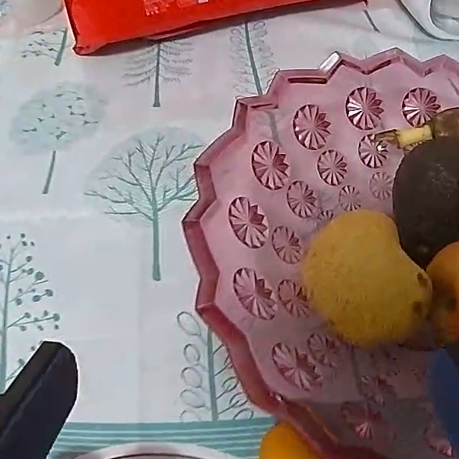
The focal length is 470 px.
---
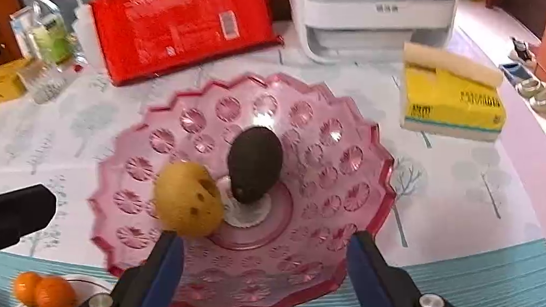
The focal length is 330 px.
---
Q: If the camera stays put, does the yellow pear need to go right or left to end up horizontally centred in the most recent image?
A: right
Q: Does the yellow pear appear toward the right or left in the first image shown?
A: right
